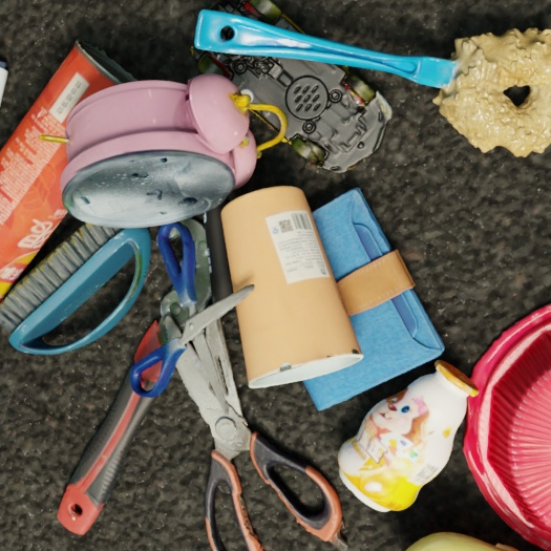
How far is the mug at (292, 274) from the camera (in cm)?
64.5
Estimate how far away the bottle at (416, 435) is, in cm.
66.8
